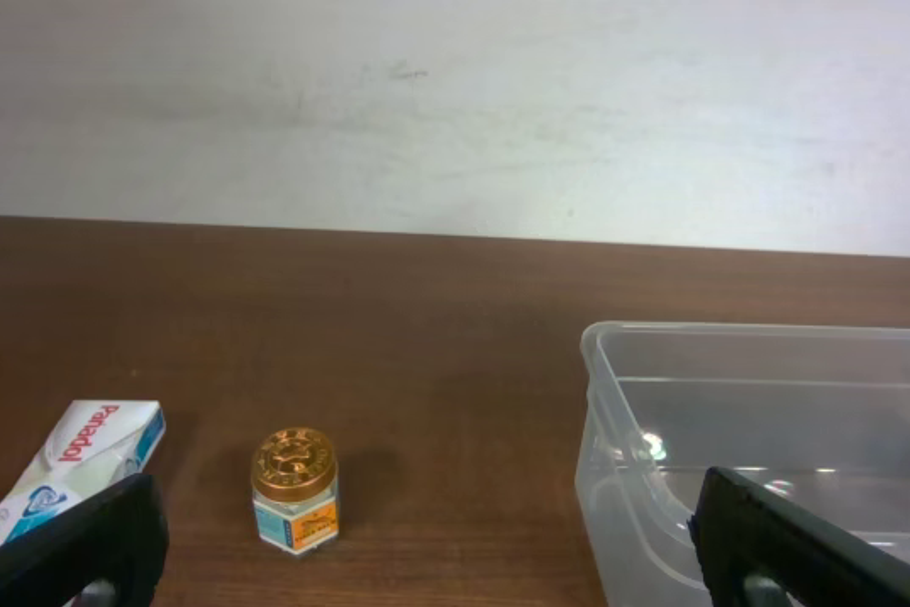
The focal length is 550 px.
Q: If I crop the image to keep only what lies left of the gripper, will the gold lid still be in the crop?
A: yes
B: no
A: A
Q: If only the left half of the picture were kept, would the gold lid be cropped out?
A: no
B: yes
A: A
